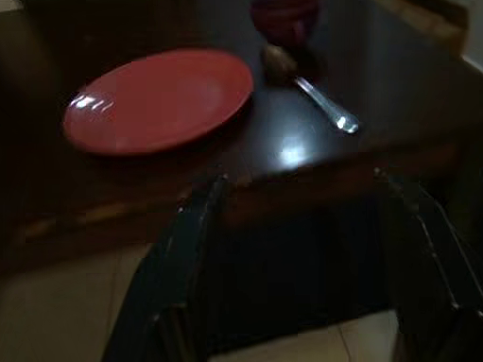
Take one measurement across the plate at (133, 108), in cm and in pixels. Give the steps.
Physical size: about 21.0 cm
Opposite edges: (63, 129), (251, 75)
Apparent size = sqrt((251 - 63)^2 + (129 - 75)^2) = 196 px
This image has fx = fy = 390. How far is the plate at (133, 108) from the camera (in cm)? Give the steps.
Distance = focal length * physical size / apparent size = 390 * 21.0 / 196 = 41.8 cm
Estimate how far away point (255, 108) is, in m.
0.42
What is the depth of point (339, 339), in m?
0.84
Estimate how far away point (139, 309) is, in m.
0.07
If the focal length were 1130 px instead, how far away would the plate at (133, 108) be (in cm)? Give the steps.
Distance = focal length * physical size / apparent size = 1130 * 21.0 / 196 = 121.1 cm
